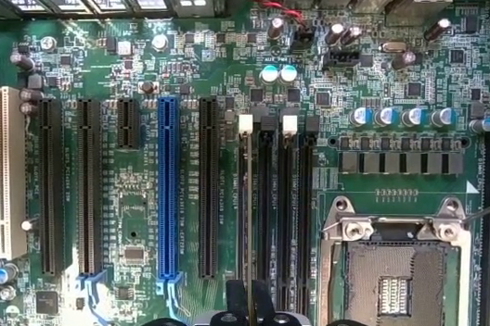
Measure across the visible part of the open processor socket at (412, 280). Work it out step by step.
Physical size ≈ 7.6 cm
Edges: (320, 279), (469, 281)
Size in the image = √((469 − 320)² + (281 − 279)²) = 149 px
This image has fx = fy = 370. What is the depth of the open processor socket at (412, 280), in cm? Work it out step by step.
Distance = focal length × physical size ÷ size in the image = 370 × 7.6 ÷ 149 = 18.9 cm
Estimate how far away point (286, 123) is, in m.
0.17
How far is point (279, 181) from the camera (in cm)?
18.5
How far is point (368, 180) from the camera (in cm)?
18.5
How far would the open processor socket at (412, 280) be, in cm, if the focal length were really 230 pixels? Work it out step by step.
Distance = focal length × physical size ÷ size in the image = 230 × 7.6 ÷ 149 = 11.7 cm
